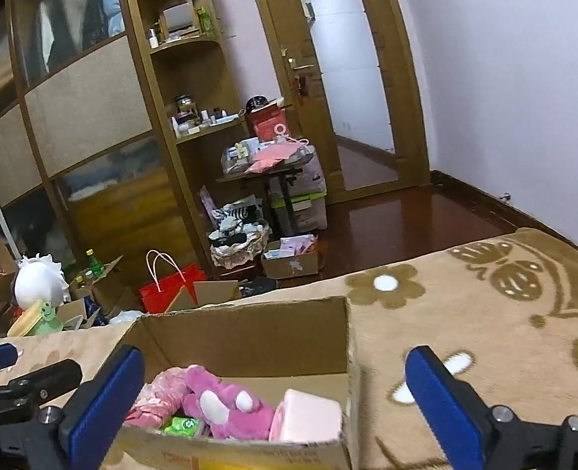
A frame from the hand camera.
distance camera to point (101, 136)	1.18m
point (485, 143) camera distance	1.41m
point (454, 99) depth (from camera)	1.55m
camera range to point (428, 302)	0.38m
